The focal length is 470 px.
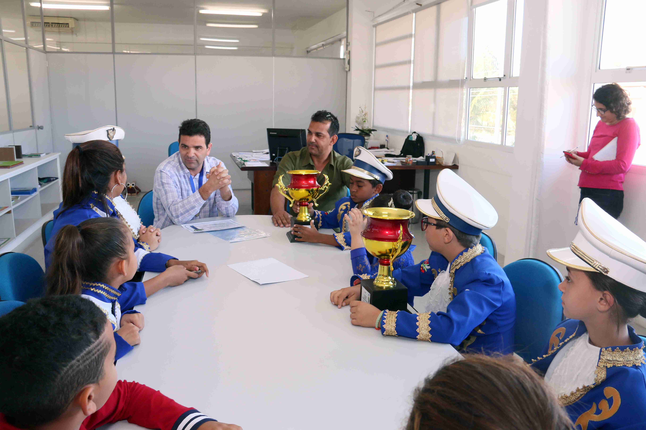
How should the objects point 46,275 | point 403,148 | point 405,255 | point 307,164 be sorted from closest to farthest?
point 46,275, point 405,255, point 307,164, point 403,148

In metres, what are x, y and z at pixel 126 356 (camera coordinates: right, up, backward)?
(-0.52, -0.38, -1.25)

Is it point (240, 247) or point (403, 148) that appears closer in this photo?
point (240, 247)

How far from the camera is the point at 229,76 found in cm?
733

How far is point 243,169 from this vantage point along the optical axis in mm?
4828

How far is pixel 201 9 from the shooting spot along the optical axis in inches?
281

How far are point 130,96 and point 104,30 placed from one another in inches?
38.7

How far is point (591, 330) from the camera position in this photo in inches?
46.5

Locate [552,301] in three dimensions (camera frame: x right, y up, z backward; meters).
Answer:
(0.73, -0.27, -1.49)

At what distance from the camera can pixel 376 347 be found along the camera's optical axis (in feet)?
4.32

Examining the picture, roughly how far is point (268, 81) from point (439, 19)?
305 centimetres

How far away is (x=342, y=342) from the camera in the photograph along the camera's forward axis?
134 centimetres

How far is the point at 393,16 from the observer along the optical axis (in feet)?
21.0

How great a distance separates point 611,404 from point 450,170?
0.80 m

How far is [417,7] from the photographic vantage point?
5.77 metres

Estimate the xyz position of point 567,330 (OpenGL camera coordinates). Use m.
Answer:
(0.67, -0.32, -1.29)

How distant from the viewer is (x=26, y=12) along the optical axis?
6.33m

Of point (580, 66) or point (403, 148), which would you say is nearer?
point (580, 66)

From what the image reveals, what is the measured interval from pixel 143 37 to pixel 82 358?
7.25 m

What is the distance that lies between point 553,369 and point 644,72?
264 cm

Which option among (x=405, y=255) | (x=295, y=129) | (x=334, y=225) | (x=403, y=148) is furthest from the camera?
(x=403, y=148)

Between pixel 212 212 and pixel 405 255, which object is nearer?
pixel 405 255

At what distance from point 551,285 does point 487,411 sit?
1094mm
